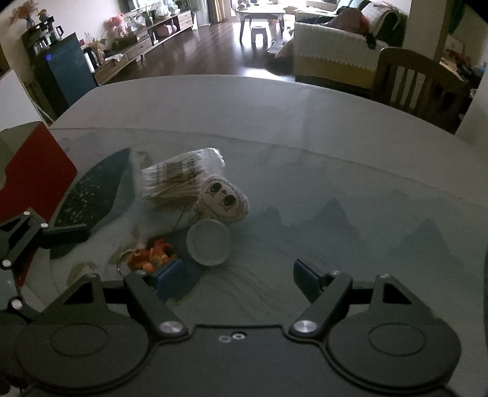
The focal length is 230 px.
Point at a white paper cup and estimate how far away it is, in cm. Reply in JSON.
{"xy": [208, 243], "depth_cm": 19.1}
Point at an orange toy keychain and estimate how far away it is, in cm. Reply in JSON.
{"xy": [153, 254], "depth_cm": 19.4}
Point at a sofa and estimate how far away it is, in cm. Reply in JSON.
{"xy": [331, 52], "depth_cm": 120.7}
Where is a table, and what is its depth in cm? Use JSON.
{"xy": [336, 153], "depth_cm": 26.0}
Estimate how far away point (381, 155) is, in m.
0.255
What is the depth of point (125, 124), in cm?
33.6
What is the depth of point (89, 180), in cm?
27.3
